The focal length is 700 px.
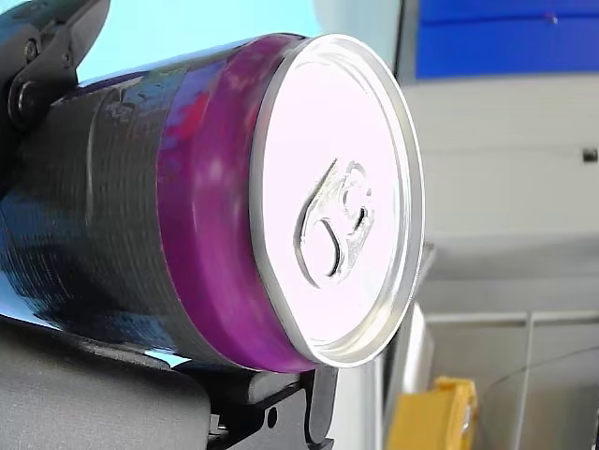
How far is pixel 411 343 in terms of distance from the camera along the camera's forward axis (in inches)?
78.98

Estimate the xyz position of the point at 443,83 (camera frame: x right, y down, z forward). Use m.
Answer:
(0.630, -0.421, 2.415)

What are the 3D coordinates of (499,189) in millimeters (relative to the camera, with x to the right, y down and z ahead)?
(772, -27, 2205)

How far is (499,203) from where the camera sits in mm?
2193

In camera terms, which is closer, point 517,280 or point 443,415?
point 443,415

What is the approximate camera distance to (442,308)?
234.8 cm

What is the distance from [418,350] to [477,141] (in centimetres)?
75.9

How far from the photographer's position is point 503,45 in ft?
7.72

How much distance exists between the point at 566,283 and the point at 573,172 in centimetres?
42.4

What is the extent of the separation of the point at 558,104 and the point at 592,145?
0.21 metres

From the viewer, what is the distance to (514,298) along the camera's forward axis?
89.63 inches

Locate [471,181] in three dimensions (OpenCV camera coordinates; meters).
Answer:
(0.684, -0.056, 2.262)

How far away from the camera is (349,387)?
1638 millimetres

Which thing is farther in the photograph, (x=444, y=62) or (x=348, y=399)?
(x=444, y=62)

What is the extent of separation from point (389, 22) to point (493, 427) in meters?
1.55

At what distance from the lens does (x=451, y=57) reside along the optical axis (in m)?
2.43

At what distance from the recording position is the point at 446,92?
2397mm

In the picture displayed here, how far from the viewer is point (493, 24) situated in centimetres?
239.5

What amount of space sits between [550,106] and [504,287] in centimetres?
68.1

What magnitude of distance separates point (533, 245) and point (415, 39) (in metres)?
0.95
